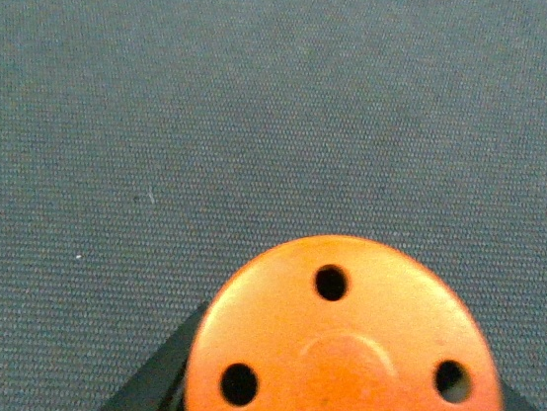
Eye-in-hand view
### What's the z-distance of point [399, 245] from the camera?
14.2 centimetres.

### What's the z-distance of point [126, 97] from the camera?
16.4 centimetres.

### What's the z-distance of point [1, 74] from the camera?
16.7 centimetres.

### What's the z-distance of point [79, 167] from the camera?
14.9 centimetres.

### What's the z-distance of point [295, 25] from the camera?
18.6 centimetres.

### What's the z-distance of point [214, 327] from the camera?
6.8 centimetres.

